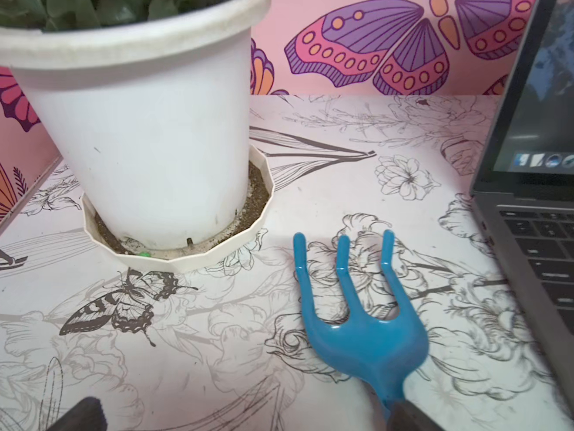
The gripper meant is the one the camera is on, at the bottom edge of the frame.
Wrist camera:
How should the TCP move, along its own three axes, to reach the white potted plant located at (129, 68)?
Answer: left 51 mm / up 96 mm / forward 83 mm
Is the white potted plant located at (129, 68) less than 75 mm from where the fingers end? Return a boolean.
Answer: false
